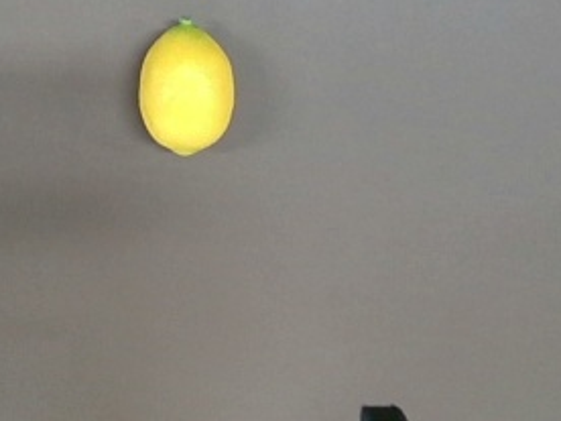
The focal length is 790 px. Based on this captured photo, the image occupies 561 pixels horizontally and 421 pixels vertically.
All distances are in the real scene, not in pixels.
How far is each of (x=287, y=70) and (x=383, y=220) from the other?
0.429 feet

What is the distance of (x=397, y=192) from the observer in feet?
1.902

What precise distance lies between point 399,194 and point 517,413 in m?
0.204

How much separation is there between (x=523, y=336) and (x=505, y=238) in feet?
0.264

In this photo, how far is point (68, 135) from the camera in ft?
1.784

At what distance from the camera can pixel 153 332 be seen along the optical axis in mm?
598

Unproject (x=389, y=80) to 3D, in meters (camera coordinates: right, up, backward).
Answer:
(0.074, 0.091, -0.554)

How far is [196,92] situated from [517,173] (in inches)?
9.62

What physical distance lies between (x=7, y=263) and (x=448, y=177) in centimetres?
32.7

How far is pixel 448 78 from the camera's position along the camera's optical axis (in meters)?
0.556

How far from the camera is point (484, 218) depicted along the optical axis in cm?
59.3

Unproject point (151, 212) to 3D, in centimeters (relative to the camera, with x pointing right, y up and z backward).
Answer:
(-9.4, -0.1, -56.8)

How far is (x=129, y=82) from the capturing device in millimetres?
537

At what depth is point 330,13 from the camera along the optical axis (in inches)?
21.06

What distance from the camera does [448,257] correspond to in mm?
600

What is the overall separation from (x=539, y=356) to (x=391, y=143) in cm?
20.6

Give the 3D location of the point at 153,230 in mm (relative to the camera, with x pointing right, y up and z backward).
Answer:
(-93, -14, -572)

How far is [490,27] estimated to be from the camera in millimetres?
548
